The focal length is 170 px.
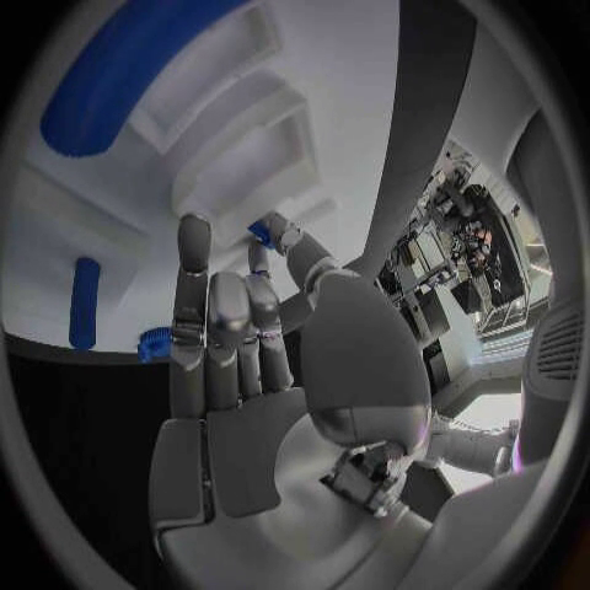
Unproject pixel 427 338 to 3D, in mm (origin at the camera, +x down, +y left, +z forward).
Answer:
(252, -980, 920)

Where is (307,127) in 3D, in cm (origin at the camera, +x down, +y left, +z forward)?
(-5.7, -0.8, 5.6)

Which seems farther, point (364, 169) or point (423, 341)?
point (423, 341)

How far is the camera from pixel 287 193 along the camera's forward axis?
8.5 cm

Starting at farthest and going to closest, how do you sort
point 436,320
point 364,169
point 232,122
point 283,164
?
1. point 436,320
2. point 364,169
3. point 283,164
4. point 232,122

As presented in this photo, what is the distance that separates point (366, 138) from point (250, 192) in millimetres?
83

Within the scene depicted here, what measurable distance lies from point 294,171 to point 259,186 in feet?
0.072

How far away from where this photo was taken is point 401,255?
48.29 inches

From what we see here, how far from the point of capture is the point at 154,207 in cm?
7.0

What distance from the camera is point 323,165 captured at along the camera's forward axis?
0.095m

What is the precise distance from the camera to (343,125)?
74mm

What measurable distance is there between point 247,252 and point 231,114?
0.316 feet

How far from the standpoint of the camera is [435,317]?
90.6 cm

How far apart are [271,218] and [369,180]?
0.089 m

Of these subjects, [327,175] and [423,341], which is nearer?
[327,175]

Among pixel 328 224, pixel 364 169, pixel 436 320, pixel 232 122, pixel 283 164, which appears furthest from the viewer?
pixel 436 320

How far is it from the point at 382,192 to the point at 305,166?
0.379ft

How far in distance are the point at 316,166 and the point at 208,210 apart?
0.218 feet

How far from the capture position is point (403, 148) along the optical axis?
0.337ft

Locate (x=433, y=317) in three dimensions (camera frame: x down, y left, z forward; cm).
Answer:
(13.4, -103.8, 92.1)

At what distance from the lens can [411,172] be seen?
131 millimetres

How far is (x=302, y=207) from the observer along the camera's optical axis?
12.4 centimetres

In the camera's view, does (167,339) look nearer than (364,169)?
No
